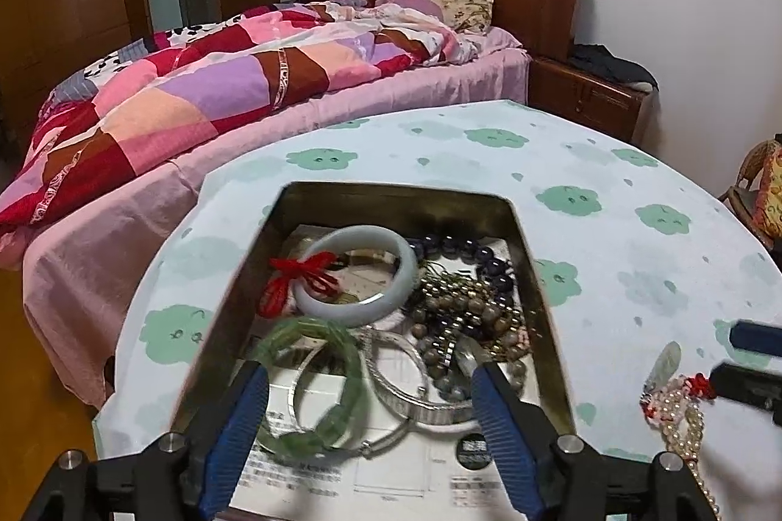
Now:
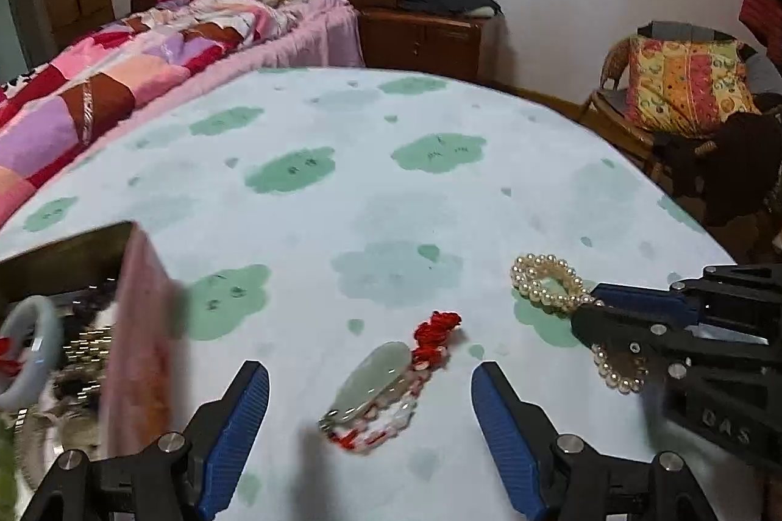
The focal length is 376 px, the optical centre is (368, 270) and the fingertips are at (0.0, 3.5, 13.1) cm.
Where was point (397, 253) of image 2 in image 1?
[653, 282]
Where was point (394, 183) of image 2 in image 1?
[641, 233]
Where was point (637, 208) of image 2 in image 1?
[776, 292]
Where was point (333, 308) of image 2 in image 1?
[623, 307]
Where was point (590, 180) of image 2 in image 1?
[752, 266]
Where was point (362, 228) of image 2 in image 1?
[629, 258]
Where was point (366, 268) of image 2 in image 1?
[638, 286]
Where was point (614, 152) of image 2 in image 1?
[764, 250]
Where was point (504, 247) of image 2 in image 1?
[709, 296]
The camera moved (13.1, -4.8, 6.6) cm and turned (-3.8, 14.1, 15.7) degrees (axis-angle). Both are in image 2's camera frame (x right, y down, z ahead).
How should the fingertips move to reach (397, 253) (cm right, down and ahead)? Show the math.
Match in image 1: (653, 282)
Lens distortion: too large to triangulate
Estimated depth ≈ 19.9 cm
Right of the camera = (x - centre x) · depth / focal length = (397 - 368) · 19.9 / 376 = 1.5 cm
Down from the camera = (y - centre y) · depth / focal length = (253 - 270) · 19.9 / 376 = -0.9 cm
From the fingertips = (right, down, depth) - fingertips = (1.5, -0.9, 19.9) - (0.0, 3.5, 13.1) = (1.5, -4.4, 6.8) cm
Between the fingers? no
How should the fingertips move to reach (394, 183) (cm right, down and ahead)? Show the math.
Match in image 1: (641, 233)
Lens distortion: too large to triangulate
Estimated depth ≈ 23.8 cm
Right of the camera = (x - centre x) · depth / focal length = (394 - 368) · 23.8 / 376 = 1.6 cm
Down from the camera = (y - centre y) · depth / focal length = (183 - 270) · 23.8 / 376 = -5.5 cm
From the fingertips = (right, down, depth) - fingertips = (1.6, -5.5, 23.8) - (0.0, 3.5, 13.1) = (1.6, -9.0, 10.7) cm
Between the fingers? no
